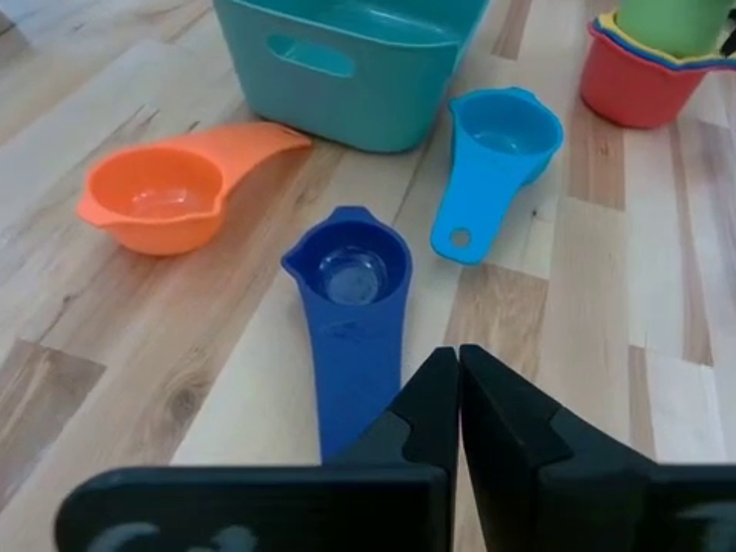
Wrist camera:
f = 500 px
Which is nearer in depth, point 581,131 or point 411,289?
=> Point 411,289
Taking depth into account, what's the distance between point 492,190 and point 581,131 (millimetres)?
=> Approx. 147 millimetres
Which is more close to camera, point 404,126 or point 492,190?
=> Point 492,190
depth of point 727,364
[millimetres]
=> Approx. 233 millimetres
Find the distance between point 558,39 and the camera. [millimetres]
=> Approx. 431 millimetres
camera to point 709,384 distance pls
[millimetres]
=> Approx. 225 millimetres
